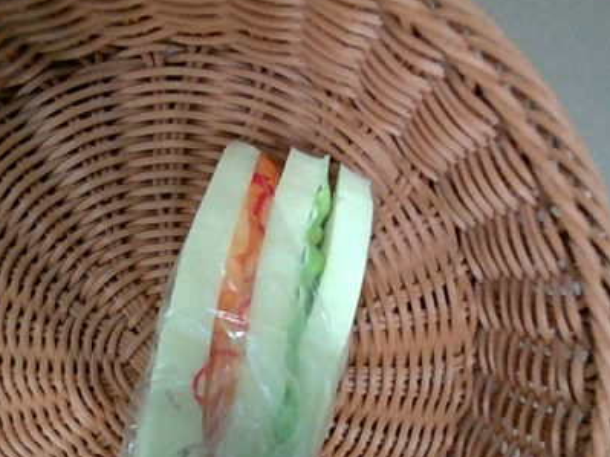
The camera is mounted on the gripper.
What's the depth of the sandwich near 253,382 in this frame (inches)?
5.5
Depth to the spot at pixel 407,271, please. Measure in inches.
8.2
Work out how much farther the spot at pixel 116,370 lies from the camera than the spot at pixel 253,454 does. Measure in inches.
3.4
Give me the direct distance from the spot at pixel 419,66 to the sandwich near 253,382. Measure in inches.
3.8
